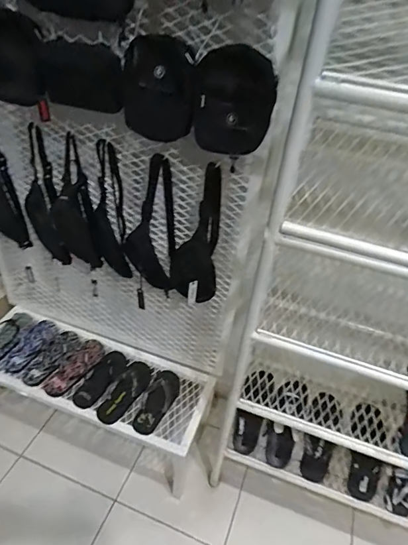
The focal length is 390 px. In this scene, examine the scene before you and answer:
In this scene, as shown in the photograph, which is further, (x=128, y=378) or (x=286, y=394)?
(x=128, y=378)

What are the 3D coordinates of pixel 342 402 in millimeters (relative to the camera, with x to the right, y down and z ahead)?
(387, 365, 1090)

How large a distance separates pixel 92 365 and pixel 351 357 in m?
0.910

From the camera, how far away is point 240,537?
1379 mm

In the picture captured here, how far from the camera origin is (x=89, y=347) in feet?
4.817

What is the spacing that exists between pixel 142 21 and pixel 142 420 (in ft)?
3.683

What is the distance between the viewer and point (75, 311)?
150.1 cm

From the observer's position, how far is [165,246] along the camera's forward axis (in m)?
1.221

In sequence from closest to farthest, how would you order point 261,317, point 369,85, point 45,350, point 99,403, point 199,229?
point 369,85, point 261,317, point 199,229, point 99,403, point 45,350

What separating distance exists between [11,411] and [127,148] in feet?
3.724

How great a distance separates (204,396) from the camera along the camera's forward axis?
1389 millimetres

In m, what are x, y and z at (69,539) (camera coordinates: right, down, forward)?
(-0.429, 0.848, 1.236)

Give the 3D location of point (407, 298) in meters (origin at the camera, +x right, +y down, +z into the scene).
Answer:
(0.570, 0.073, 1.087)

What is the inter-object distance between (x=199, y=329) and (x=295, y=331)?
18.82 inches

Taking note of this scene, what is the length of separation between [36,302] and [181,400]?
2.278 ft

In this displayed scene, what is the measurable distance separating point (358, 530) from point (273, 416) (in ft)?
2.087

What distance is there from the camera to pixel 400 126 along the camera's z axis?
2.658 ft

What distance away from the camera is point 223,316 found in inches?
50.52

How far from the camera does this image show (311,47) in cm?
56.4

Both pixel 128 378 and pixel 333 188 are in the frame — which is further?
pixel 128 378

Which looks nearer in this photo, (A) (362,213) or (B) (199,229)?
(A) (362,213)

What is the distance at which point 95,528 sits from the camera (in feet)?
4.148

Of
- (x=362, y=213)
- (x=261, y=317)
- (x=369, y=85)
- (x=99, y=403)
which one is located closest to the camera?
(x=369, y=85)
